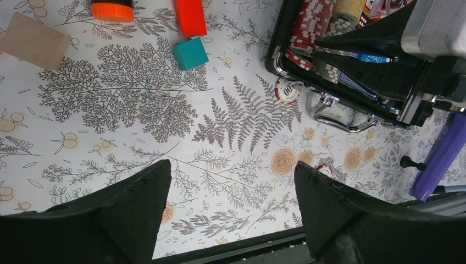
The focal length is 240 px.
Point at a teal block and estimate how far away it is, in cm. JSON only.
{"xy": [189, 53], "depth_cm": 22.6}
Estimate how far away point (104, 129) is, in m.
0.233
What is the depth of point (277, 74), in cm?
28.9
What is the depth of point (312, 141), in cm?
35.3
